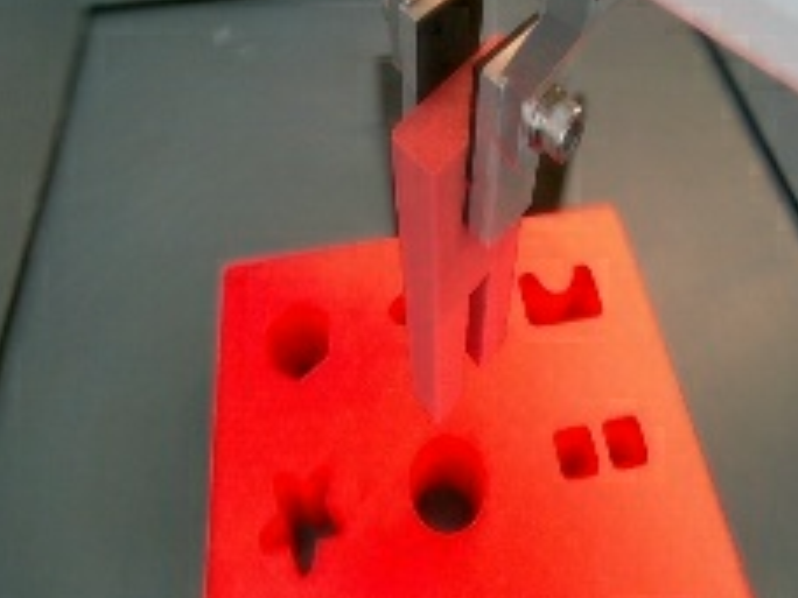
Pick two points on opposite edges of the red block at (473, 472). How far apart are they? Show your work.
Real size: about 22.6 cm
Endpoints: (215, 472), (705, 472)
Apparent size = 705 - 215 = 490 px
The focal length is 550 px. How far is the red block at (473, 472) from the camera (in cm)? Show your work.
Depth = focal length * real size / apparent size = 550 * 22.6 / 490 = 25.4 cm
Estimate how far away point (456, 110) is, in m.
0.13
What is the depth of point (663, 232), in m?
0.38
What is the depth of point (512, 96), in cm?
10.3
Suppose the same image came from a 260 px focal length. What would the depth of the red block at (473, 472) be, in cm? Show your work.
Depth = focal length * real size / apparent size = 260 * 22.6 / 490 = 12.0 cm
